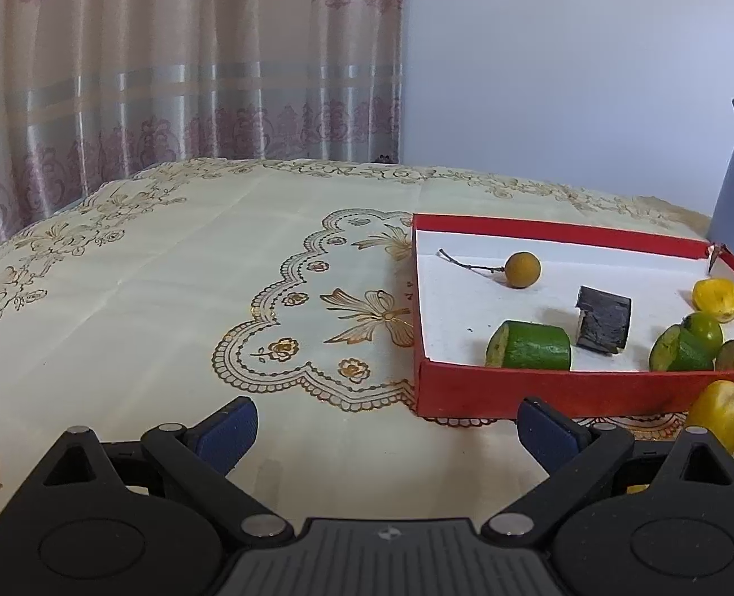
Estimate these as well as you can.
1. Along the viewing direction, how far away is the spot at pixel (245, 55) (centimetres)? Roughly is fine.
83 centimetres
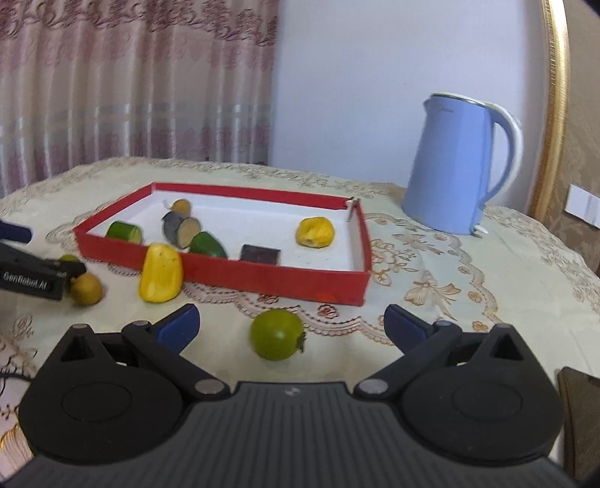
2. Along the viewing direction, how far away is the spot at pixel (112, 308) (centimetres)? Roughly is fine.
20 centimetres
